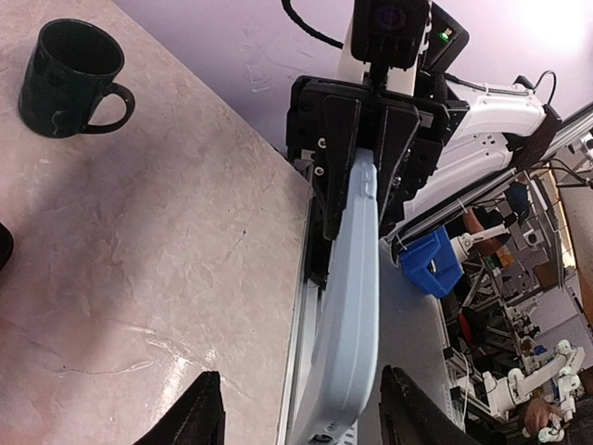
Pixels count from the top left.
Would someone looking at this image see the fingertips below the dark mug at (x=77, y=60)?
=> yes
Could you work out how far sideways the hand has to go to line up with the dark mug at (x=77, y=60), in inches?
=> left by 8.6 inches
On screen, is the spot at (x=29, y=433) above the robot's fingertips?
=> no
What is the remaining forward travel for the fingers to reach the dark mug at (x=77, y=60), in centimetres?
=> 23.2 centimetres
